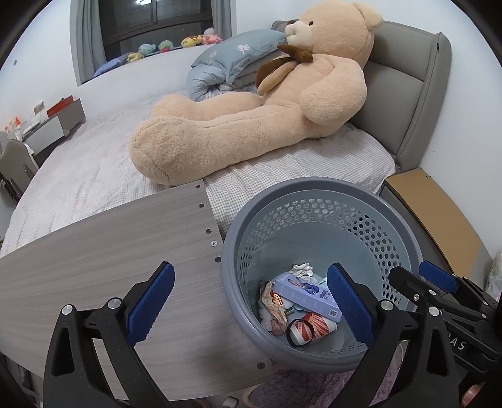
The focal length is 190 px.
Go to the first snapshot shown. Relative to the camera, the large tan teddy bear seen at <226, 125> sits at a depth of 461 mm.
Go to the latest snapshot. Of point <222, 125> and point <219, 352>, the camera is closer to point <219, 352>.
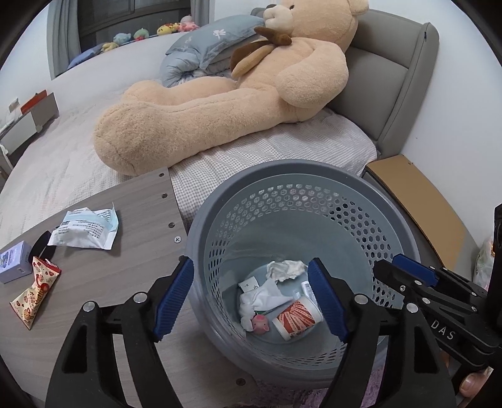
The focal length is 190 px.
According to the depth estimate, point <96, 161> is 445 mm from the camera.
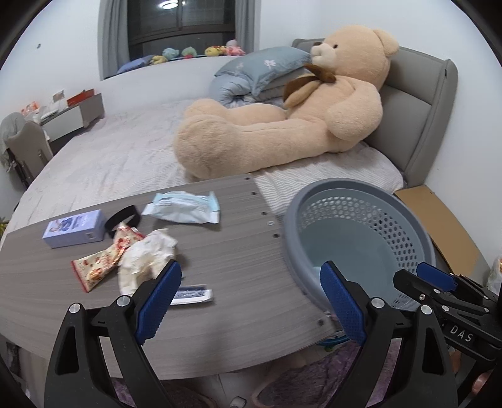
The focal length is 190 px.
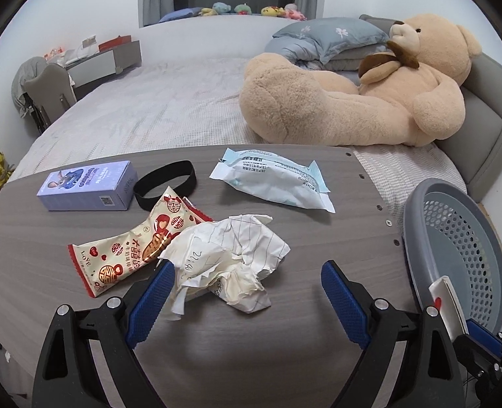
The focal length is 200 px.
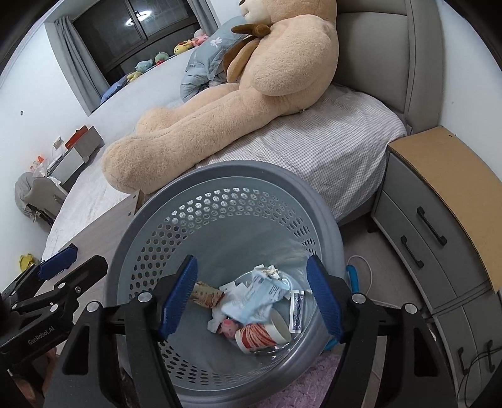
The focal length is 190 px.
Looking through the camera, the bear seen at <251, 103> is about 451 mm away.
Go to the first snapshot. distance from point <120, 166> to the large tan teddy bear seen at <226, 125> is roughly 422 mm
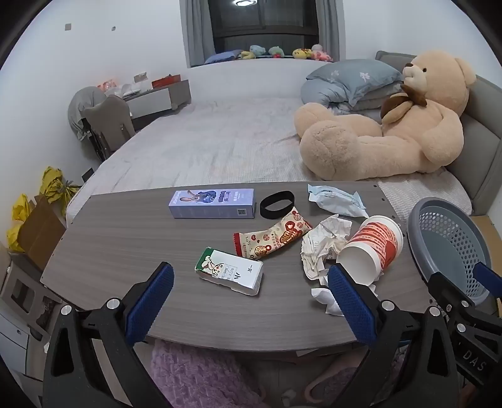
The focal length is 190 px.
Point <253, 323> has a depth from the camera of 199 mm.
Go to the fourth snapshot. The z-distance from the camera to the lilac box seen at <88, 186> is 155 mm.
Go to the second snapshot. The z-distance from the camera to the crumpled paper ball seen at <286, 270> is 394 mm.
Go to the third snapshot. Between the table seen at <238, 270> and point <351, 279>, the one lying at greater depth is point <351, 279>.
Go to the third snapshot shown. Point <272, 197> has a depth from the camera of 502 mm.
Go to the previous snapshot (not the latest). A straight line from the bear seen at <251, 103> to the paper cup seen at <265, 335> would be 521 mm long.
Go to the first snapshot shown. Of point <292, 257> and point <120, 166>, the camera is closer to point <292, 257>.
